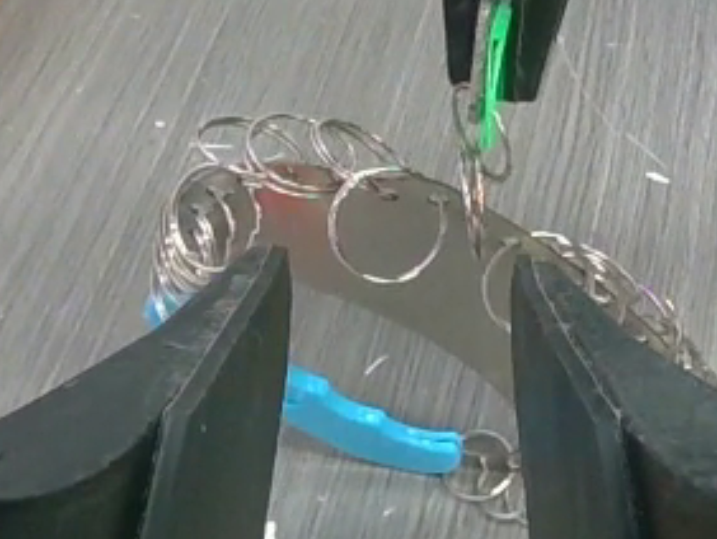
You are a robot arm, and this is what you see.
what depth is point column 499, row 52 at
Close to 16cm.

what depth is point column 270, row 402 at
Close to 13cm.

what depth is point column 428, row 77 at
Close to 40cm.

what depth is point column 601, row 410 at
Close to 9cm.

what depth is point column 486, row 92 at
Close to 16cm.

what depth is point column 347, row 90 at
Close to 40cm.

